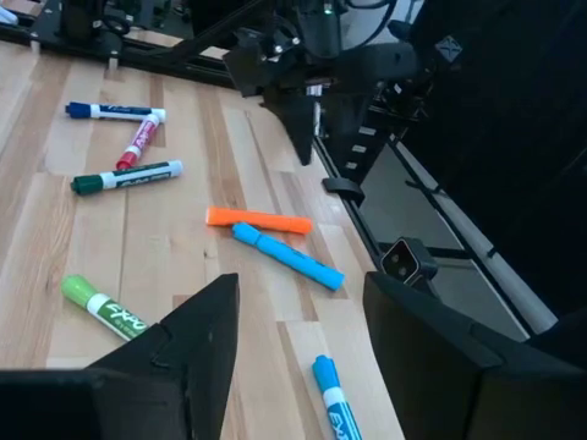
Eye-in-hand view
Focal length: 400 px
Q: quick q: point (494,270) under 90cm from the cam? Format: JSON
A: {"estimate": false}
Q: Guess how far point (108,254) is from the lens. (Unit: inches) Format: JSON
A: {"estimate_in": 13.4}
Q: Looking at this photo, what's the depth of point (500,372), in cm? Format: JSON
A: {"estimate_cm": 5.9}
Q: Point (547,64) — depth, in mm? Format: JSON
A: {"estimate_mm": 1948}
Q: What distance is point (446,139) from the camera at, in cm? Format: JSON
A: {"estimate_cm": 247.2}
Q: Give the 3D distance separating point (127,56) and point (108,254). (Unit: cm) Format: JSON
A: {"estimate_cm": 40.2}
